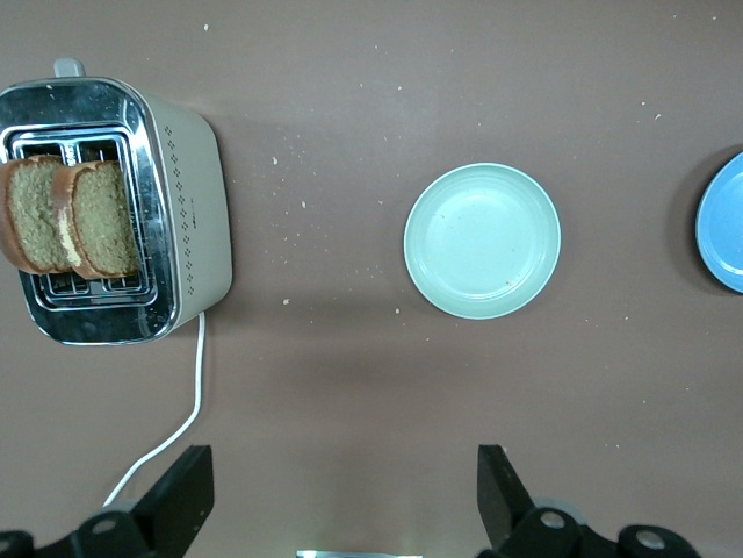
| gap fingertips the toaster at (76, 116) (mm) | 401 |
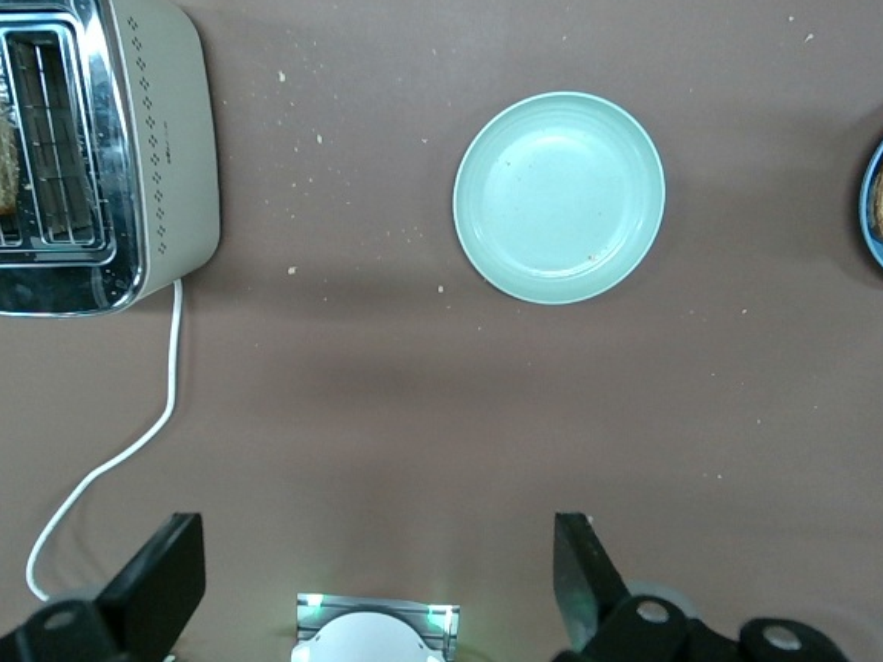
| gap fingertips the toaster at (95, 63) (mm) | 365 |
